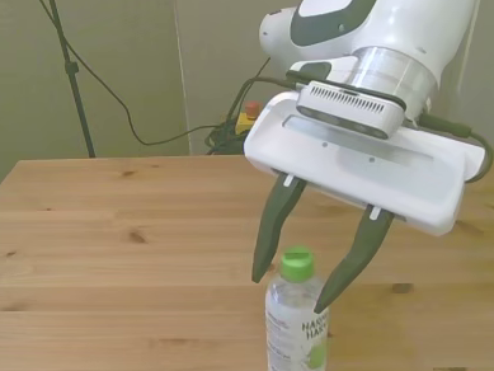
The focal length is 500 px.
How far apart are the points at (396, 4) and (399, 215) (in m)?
0.19
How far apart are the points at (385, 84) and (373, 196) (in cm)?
9.5
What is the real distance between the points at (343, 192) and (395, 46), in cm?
13.4
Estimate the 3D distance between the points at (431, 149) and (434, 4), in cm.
13.0
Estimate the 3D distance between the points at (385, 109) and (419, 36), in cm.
7.1
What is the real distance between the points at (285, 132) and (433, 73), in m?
0.14
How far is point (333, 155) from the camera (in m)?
0.44
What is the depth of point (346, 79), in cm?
43.7
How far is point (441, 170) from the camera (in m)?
0.40
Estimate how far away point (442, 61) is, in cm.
44.4
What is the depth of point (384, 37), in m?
0.44
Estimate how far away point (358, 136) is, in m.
0.44
